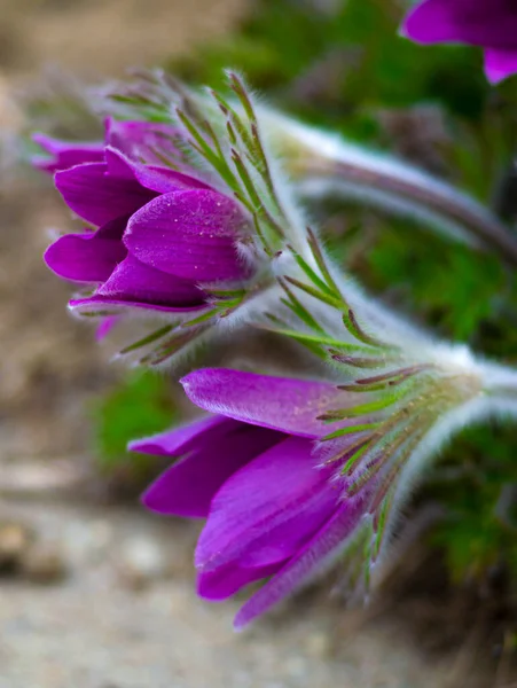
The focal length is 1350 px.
gripper aperture needed for the purple flower at [256, 484] in mm?
43
Report the depth value at the purple petal at [264, 398]. In mm, please.
247
